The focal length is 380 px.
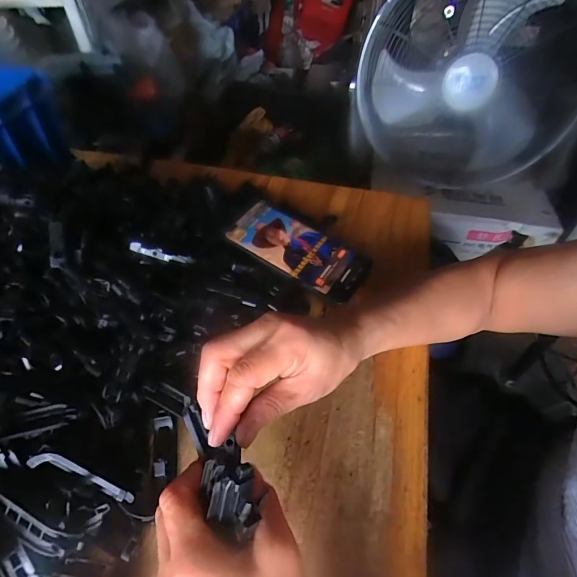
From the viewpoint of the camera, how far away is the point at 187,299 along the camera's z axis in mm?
354

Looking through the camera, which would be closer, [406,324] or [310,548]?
[310,548]

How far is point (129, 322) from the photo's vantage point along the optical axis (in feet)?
1.07

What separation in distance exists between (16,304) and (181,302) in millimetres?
124

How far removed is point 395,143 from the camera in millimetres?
937

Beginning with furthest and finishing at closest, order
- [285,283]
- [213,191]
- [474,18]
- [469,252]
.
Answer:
[469,252]
[474,18]
[213,191]
[285,283]

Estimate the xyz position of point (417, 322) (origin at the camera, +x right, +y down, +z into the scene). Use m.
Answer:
(0.109, 0.029, 0.320)

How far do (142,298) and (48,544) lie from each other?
7.17 inches

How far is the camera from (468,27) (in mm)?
628

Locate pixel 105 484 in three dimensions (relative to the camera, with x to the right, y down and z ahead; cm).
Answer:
(-12.5, 13.4, 25.8)

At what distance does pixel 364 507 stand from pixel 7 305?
30.6 cm

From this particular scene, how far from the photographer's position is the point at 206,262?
39.6 cm

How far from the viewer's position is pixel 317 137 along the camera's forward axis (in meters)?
1.06

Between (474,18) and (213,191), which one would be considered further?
(474,18)

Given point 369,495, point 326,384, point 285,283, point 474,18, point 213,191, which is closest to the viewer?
point 326,384

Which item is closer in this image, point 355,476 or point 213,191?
point 355,476

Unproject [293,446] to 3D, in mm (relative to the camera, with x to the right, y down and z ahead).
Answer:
(4, 129, 308)

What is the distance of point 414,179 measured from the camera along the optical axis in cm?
100.3

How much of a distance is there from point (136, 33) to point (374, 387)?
1.48 meters

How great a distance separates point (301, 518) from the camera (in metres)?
0.28

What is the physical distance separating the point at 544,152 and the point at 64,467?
3.229ft

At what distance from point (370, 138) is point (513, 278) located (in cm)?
69.9

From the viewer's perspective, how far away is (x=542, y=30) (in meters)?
0.67
